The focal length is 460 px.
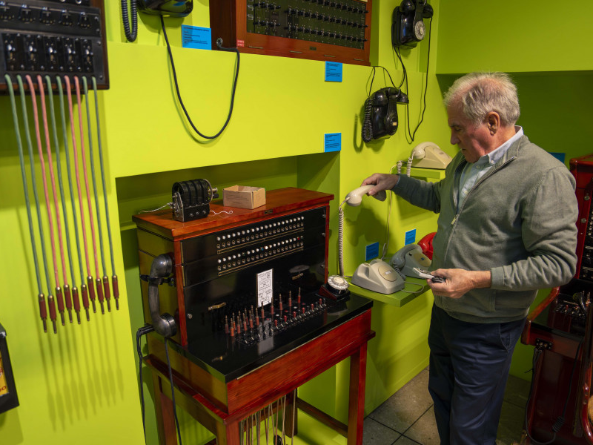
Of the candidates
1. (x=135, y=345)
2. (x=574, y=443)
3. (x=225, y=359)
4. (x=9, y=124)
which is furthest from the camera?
(x=574, y=443)

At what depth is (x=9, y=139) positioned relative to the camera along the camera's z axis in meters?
1.26

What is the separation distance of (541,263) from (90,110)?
1534 millimetres

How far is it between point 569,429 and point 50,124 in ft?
8.77

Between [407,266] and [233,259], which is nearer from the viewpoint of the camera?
[233,259]

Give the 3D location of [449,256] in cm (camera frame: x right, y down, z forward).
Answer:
(60, 13, 178)

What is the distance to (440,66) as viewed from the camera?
2.79 metres

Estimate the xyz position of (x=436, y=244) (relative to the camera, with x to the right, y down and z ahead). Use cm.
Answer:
(58, 9, 189)

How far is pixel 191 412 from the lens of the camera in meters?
1.78

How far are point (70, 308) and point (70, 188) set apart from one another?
1.19 feet

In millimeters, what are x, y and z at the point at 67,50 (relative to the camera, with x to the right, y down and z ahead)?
(-557, -419, 1132)

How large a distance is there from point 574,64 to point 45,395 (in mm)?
2678

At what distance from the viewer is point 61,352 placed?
143 centimetres

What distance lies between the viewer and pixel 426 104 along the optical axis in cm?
279

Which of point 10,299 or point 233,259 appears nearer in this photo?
point 10,299

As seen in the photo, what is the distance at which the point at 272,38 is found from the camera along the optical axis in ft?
6.25

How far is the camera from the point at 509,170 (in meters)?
1.63

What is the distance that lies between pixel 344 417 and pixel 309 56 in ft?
6.40

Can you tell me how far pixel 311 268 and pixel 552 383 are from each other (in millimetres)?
1434

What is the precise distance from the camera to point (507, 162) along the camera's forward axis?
5.35ft

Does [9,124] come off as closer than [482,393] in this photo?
Yes

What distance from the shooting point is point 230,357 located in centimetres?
158

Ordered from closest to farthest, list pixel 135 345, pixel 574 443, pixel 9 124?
pixel 9 124 → pixel 135 345 → pixel 574 443
